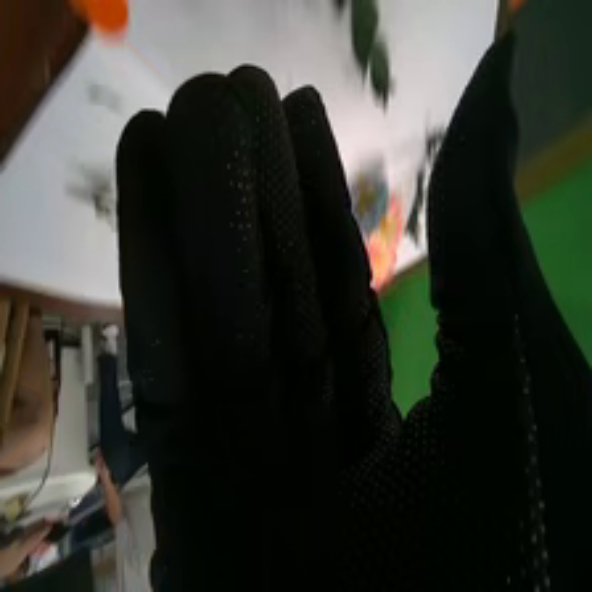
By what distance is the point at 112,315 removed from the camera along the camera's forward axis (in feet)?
0.862

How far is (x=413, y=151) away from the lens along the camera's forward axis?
252mm

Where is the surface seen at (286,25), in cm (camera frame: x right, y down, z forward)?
(-0.6, -7.2, 14.2)

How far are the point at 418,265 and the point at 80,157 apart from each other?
0.459 meters

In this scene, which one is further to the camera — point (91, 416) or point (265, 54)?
point (91, 416)

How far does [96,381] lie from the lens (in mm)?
1896

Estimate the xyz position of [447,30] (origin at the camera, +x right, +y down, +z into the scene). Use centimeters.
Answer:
(8.9, -8.9, 17.8)

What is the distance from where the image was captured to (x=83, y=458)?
5.897 feet

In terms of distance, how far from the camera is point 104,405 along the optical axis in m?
1.864

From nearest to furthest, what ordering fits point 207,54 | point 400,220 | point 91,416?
point 207,54 → point 400,220 → point 91,416

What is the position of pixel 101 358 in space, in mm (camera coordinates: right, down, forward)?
(-1258, 230, 1891)

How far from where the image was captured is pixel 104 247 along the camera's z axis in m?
0.202

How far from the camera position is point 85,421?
184.0 cm

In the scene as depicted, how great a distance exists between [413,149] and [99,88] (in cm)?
22.0

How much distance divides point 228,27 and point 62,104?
76 millimetres

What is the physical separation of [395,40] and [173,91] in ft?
0.400

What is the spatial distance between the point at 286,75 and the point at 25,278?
0.617ft

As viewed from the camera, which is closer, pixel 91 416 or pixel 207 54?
pixel 207 54

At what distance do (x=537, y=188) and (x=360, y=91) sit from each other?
0.406 meters

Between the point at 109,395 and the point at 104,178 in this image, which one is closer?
the point at 104,178

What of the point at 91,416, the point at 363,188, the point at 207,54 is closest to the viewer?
the point at 207,54

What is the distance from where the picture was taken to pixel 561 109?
0.973 feet

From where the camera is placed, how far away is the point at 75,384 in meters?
1.819
